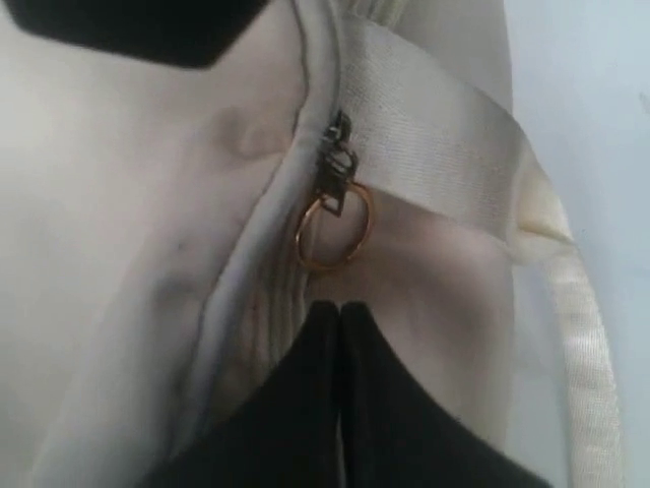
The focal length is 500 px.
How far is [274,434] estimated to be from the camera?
71 millimetres

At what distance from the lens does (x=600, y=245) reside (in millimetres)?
249

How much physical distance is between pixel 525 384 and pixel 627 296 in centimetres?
6.9

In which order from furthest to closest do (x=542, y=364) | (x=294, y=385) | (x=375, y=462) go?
(x=542, y=364), (x=294, y=385), (x=375, y=462)

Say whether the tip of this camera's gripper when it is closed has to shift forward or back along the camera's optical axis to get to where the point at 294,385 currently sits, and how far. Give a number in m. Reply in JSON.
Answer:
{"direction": "back", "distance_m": 0.034}

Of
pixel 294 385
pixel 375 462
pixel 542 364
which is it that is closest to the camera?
pixel 375 462

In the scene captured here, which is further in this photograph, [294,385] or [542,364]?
[542,364]

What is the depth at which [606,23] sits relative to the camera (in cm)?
30.1

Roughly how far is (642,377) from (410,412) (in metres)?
0.202

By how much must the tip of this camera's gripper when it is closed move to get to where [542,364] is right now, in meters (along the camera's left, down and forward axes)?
(-0.095, 0.031, 0.104)

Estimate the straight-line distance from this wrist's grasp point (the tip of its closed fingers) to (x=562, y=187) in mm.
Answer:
192

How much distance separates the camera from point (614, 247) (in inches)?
9.80

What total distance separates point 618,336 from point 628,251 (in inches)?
1.71

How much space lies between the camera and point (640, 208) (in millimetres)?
257

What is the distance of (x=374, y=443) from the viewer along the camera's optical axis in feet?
0.225

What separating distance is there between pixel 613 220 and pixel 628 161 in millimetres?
37

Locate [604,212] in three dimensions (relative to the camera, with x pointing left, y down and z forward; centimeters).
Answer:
(-14.2, -0.4, 25.6)

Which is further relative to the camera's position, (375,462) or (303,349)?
(303,349)

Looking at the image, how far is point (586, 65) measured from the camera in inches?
11.39

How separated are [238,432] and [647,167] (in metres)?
0.273

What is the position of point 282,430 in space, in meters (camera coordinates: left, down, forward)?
(0.006, 0.030, 0.072)

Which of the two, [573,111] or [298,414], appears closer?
[298,414]

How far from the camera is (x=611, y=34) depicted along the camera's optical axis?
298 millimetres

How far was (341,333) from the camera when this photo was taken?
10.9 cm

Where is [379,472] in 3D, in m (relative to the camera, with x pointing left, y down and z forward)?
(-0.007, 0.030, 0.061)
